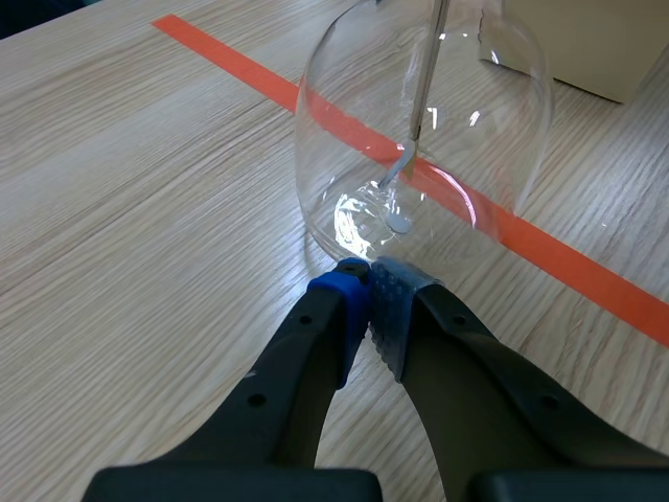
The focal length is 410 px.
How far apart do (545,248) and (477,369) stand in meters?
0.120

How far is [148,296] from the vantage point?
176 millimetres

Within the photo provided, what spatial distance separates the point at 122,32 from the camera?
0.295 metres

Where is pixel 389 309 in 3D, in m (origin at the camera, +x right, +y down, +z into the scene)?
(0.017, 0.016, 0.136)

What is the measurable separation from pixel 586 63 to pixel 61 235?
11.86 inches

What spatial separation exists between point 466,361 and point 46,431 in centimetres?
15.0

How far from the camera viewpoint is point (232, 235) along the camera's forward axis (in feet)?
0.634

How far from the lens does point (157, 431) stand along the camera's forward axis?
14.7 centimetres

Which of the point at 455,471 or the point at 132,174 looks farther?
the point at 132,174

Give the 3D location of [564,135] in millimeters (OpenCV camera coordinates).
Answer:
(128, -70, 229)

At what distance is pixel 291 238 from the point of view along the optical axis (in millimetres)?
192

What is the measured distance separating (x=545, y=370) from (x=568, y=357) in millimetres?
12

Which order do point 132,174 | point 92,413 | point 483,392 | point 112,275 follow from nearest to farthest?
point 483,392
point 92,413
point 112,275
point 132,174

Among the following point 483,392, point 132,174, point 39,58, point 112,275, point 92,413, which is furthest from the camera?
point 39,58

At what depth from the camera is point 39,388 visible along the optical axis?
0.510 ft

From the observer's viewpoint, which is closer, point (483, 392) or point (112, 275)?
point (483, 392)

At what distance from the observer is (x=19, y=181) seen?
0.215 m

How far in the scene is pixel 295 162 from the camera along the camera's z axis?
0.217m

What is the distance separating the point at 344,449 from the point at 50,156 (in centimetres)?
21.9

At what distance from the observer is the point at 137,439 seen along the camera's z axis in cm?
14.5

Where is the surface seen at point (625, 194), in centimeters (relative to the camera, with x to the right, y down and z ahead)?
(14.5, -3.3, 20.5)

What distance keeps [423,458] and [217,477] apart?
0.357 feet

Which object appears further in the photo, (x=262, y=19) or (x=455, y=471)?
(x=262, y=19)
